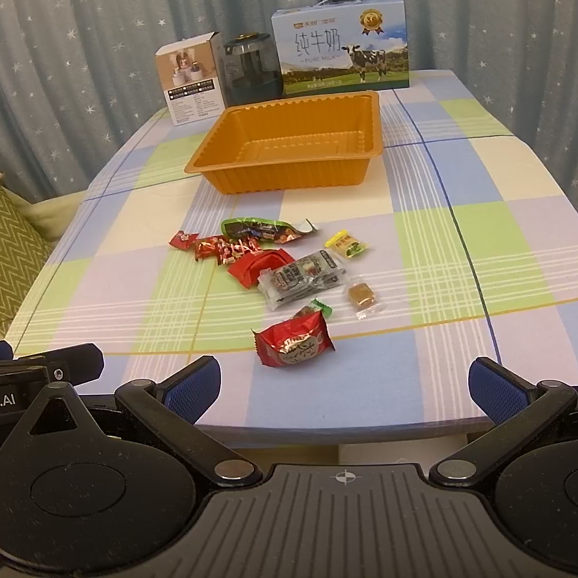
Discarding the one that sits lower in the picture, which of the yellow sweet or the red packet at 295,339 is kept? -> the yellow sweet
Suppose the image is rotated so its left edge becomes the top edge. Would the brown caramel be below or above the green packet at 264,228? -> below
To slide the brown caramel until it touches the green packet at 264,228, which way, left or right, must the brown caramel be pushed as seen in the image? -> left
